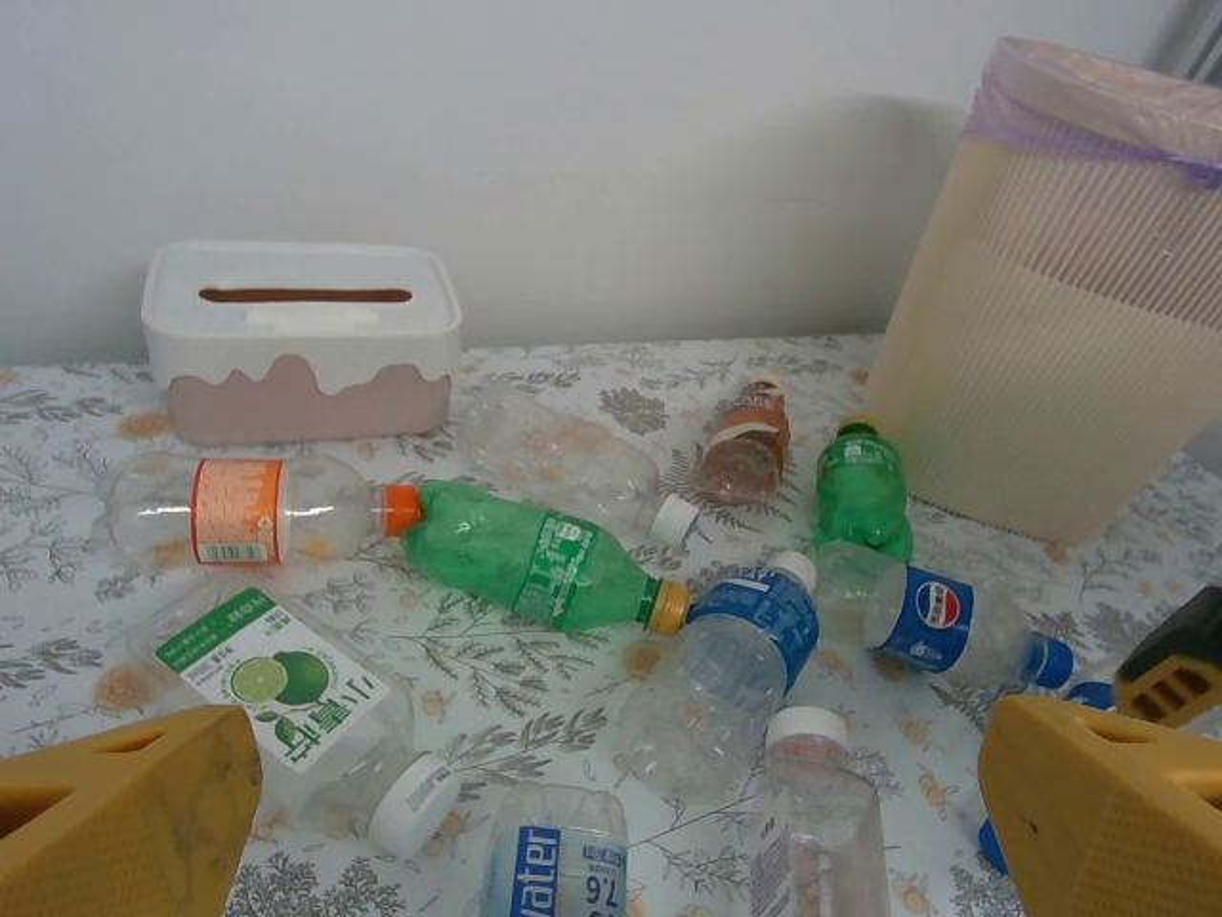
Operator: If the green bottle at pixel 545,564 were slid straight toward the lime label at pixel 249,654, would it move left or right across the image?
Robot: left
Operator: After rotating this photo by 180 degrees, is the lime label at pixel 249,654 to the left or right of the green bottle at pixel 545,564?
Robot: right
